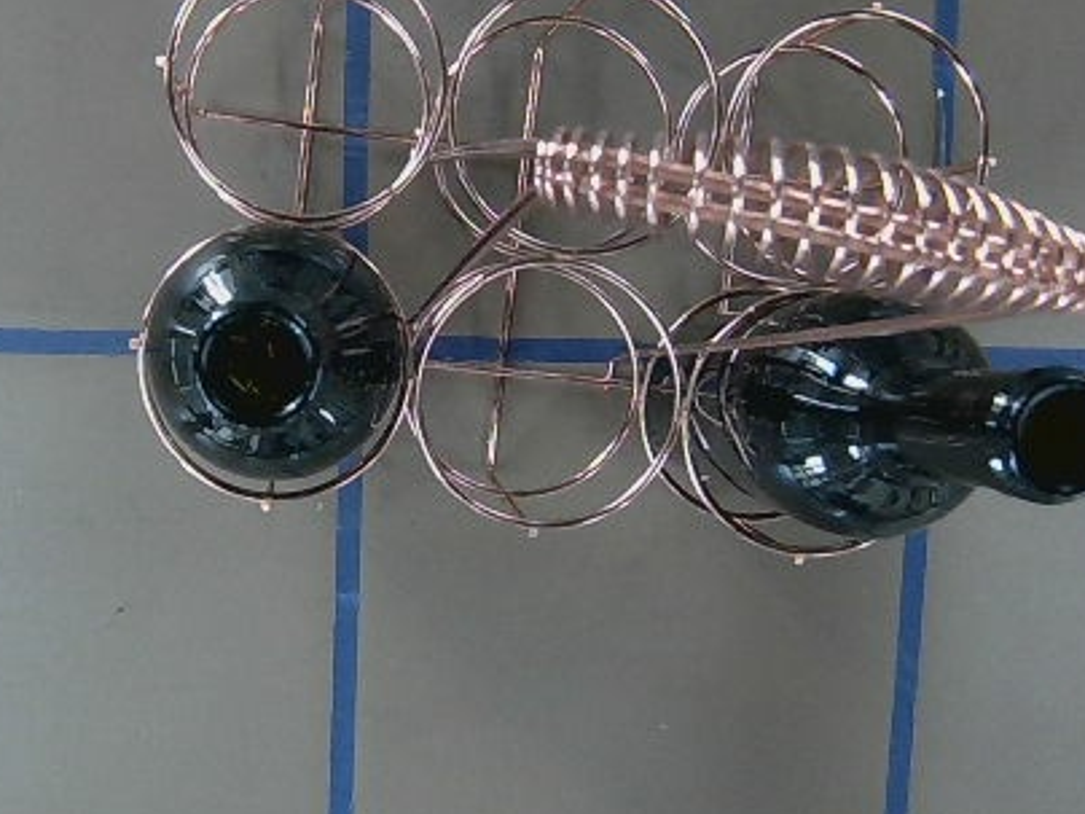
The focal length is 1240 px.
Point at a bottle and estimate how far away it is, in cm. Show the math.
Location: (863, 439)
Opposite edges: (905, 335), (929, 522)
Apparent span = √((929 - 905)² + (522 - 335)²) = 189 px
True span ≈ 5.4 cm
Depth = focal length × true span / apparent span = 1240 × 5.4 / 189 = 35.4 cm
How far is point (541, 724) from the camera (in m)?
0.524
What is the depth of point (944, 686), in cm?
53.2
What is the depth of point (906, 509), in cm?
34.3
